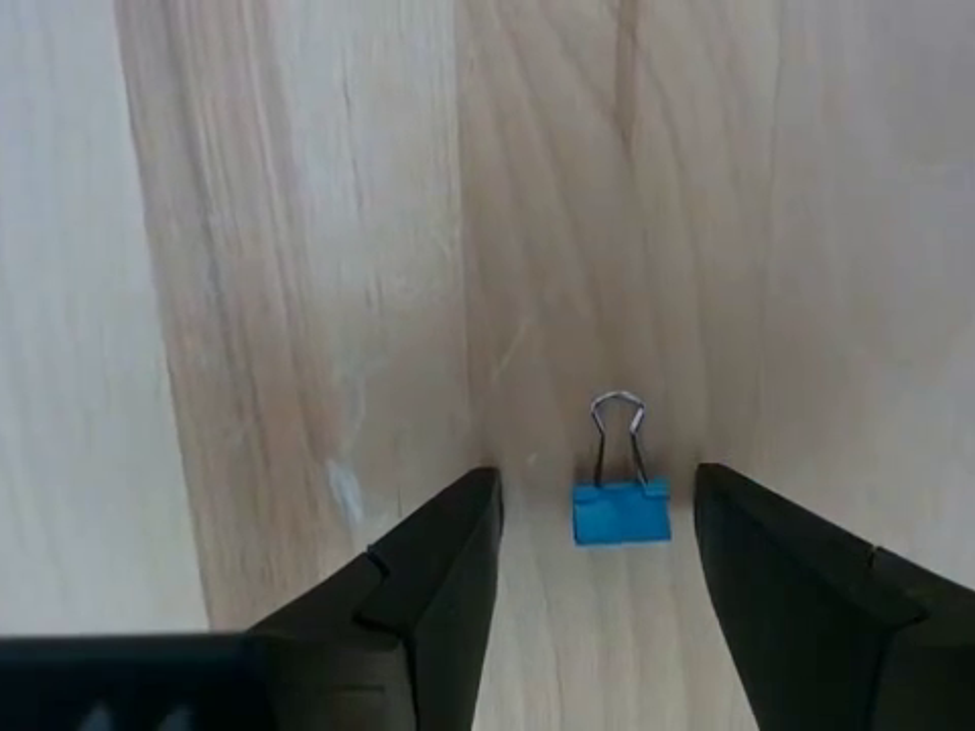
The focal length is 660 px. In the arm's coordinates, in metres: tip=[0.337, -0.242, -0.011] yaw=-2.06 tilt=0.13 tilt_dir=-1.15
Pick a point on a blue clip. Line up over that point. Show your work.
Blue clip: pixel (620, 508)
Going straight down, the gripper lands at: (590, 487)
Error right in the picture: about 0.004 m
Error up in the picture: about 0.000 m
Picture right, in the arm's axes = (cos(yaw), sin(yaw)) = (cos(-2.06), sin(-2.06)) = (-0.470, -0.883)
Picture up, in the arm's axes = (-sin(yaw), cos(yaw)) = (0.883, -0.470)
Move = error right * picture right + error up * picture up = 0.004 * (-0.470, -0.883) + 0.000 * (0.883, -0.470) = (-0.002, -0.004) m
Goal = tip + move = (0.337, -0.242) + (-0.002, -0.004) = (0.335, -0.246) m
Distance to move = sqrt((-0.002)^2 + (-0.004)^2) = 0.004 m
Lined up to begin with (within 0.02 m)? 0.004 < 0.02, so yes
